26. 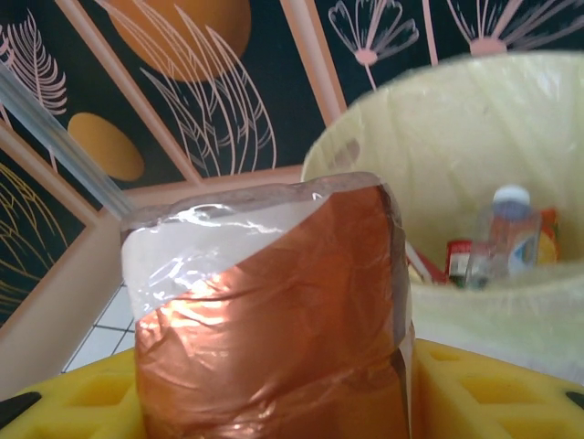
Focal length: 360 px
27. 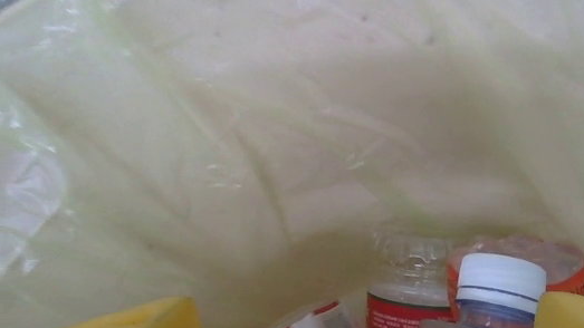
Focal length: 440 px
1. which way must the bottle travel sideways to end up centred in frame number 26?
Left.
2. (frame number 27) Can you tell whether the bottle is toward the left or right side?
Right.
